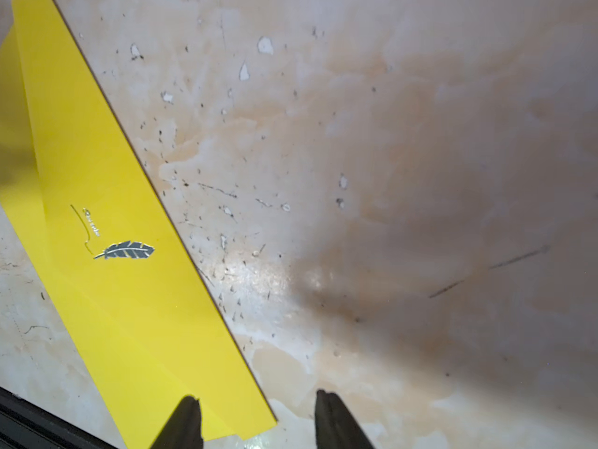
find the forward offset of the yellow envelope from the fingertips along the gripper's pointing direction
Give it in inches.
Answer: 3.4
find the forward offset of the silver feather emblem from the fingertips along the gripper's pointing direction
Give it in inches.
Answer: 3.0
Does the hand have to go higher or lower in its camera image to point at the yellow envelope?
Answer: up
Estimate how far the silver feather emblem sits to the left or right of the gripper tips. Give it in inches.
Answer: left by 2.6
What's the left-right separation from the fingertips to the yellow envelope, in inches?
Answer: left by 3.5
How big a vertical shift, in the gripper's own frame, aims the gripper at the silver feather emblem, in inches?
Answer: up by 0.4
